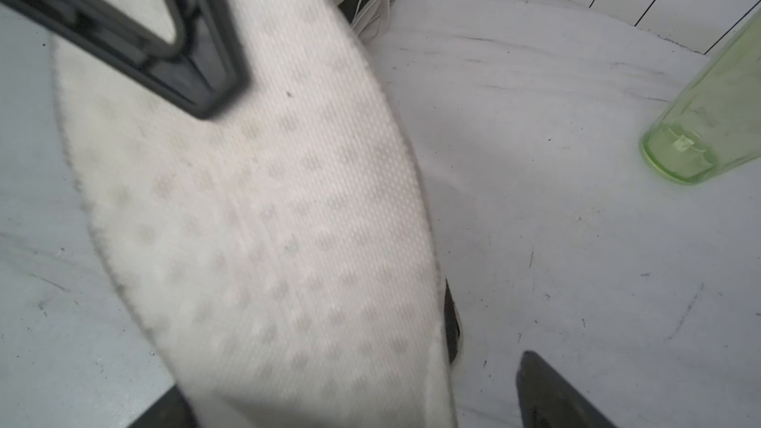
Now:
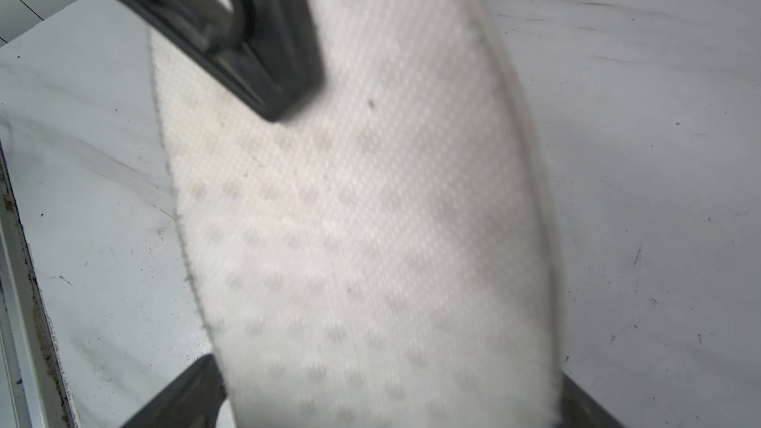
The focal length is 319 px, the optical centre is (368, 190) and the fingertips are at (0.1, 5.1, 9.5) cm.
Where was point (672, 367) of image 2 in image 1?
[567, 351]
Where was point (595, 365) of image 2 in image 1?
[509, 363]
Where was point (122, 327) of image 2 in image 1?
out of view
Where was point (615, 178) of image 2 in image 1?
[508, 191]
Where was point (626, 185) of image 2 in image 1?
[516, 196]
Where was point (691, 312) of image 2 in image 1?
[575, 301]
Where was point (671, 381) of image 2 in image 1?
[567, 364]
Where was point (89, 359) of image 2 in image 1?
out of view
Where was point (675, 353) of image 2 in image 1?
[568, 339]
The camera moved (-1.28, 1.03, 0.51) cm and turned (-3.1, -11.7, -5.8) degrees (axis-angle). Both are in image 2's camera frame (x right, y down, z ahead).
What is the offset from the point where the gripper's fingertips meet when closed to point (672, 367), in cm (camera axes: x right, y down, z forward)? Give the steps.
Match in image 1: (567, 351)
Lens distortion: small
Corrected for the turn = (567, 351) rotated by (3.1, 11.7, 5.8) degrees = (644, 379)
Disparity in x = 644 - 672 = -28 px
Pixels from centre = 644 - 368 = 276 px
Depth = (focal length × move right - pixels from centre × move ahead) / disparity = (319 × (-1.28) - 276 × 0.51) / (-28) = (-408.32 - 140.76) / (-28) = -549.08 / (-28) = 19.6 cm
Right of the camera ≈ 18.8 cm
Down from the camera ≈ 10.2 cm
From the fingertips = (right, down, depth) - fingertips = (18.8, 10.2, 19.6) - (0.1, 5.1, 9.5) = (18.7, 5.1, 10.1) cm
Would the fingertips close on that exact spot? no
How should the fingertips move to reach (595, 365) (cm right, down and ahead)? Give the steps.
Match in image 1: (509, 363)
Lens distortion: small
Corrected for the turn = (509, 363) rotated by (3.1, 11.7, 5.8) degrees = (570, 377)
Disparity in x = 570 - 595 = -25 px
Pixels from centre = 570 - 368 = 202 px
Depth = (focal length × move right - pixels from centre × move ahead) / disparity = (319 × (-1.28) - 202 × 0.51) / (-25) = (-408.32 - 103.02) / (-25) = -511.34 / (-25) = 20.5 cm
Right of the camera ≈ 14.7 cm
Down from the camera ≈ 10.6 cm
From the fingertips = (right, down, depth) - fingertips = (14.7, 10.6, 20.5) - (0.1, 5.1, 9.5) = (14.6, 5.5, 11.0) cm
Would the fingertips close on that exact spot? no
